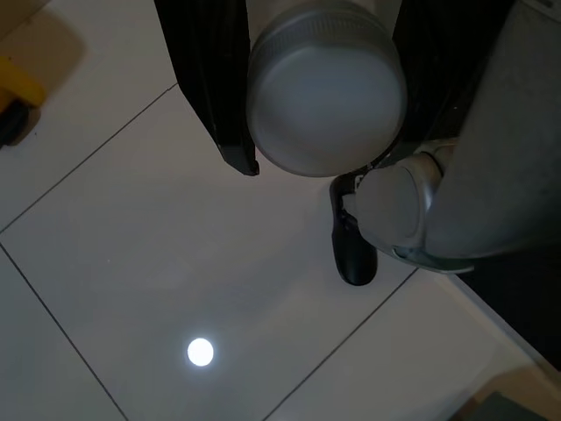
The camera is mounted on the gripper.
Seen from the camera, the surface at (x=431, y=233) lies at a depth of 237mm.
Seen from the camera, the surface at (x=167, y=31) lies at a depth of 65mm.
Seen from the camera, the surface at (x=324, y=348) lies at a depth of 546mm.
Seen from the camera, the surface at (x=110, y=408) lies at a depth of 547mm.
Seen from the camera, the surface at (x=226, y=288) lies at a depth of 566mm.
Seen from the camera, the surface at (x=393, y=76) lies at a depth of 73mm.
